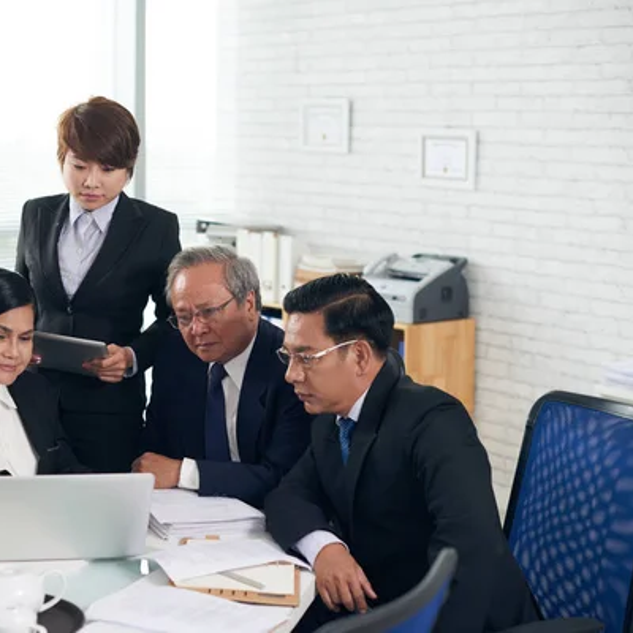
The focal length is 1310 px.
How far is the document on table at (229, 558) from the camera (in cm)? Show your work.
Edge pixels: (152, 554), (306, 566)
Actual size ≈ 30.4 cm
Size in pixels = √((306 - 152)² + (566 - 554)²) = 154 px
Depth = focal length × actual size / size in pixels = 1310 × 30.4 / 154 = 258.6 cm
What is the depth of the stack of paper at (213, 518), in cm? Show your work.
Edge pixels: (149, 515), (264, 515)
Actual size ≈ 24.7 cm
Size in pixels = 264 - 149 = 115 px
Depth = focal length × actual size / size in pixels = 1310 × 24.7 / 115 = 281.4 cm
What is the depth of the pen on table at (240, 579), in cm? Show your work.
Edge pixels: (223, 571), (264, 588)
Actual size ≈ 8.2 cm
Size in pixels = √((264 - 223)² + (588 - 571)²) = 44 px
Depth = focal length × actual size / size in pixels = 1310 × 8.2 / 44 = 244.1 cm
